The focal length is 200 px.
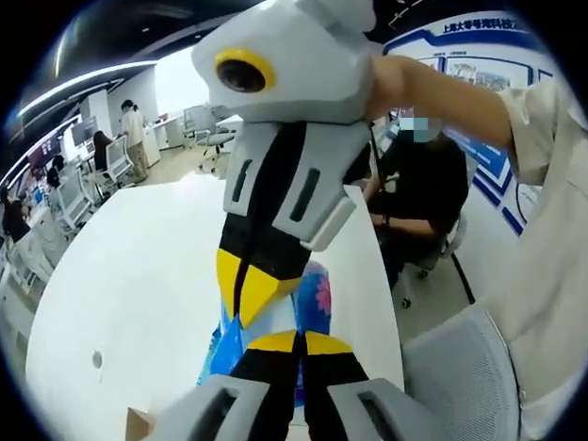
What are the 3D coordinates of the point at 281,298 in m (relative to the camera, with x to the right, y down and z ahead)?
(-0.007, 0.042, 0.102)

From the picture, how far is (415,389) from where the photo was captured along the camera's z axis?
7.51 inches

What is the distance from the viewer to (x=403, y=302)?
1.075 meters

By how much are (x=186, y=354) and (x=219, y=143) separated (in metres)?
2.618

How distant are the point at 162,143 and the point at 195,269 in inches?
171.85

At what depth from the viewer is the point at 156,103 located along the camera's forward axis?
3158 millimetres

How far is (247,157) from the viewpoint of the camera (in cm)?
10.8

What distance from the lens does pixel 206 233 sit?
0.479m

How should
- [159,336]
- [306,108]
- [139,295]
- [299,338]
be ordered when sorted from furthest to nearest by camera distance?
1. [139,295]
2. [159,336]
3. [299,338]
4. [306,108]

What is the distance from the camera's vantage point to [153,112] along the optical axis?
10.287 ft

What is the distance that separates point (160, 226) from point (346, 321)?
0.553 m

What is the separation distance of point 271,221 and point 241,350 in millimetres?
80

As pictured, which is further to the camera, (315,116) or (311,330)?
(311,330)

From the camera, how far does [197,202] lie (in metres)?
0.594

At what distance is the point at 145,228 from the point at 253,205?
58.6cm

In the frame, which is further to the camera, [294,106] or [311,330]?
[311,330]

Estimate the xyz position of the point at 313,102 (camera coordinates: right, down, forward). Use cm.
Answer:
(0.7, -4.7, 6.8)

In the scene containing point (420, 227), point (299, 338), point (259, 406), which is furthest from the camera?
point (420, 227)

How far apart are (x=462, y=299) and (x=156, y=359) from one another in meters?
1.779

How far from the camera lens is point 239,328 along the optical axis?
0.104 meters

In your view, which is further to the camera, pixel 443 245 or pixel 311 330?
pixel 443 245

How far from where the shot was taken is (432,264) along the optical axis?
2.675ft

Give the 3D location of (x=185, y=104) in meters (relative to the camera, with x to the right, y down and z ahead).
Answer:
(-2.398, -2.628, 3.360)
